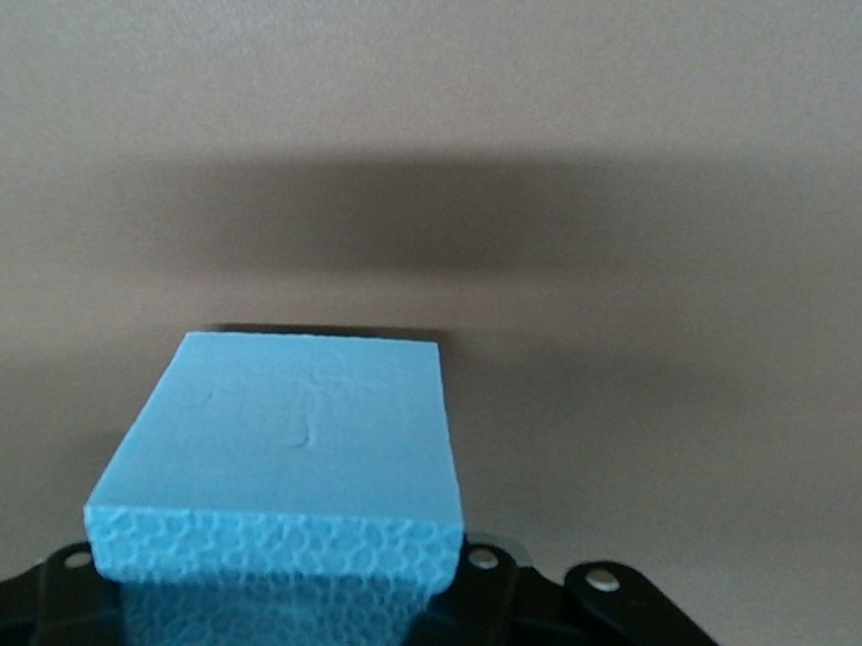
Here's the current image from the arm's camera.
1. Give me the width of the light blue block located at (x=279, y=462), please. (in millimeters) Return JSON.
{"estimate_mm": 59}
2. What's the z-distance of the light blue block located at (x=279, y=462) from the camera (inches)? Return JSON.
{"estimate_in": 4.4}
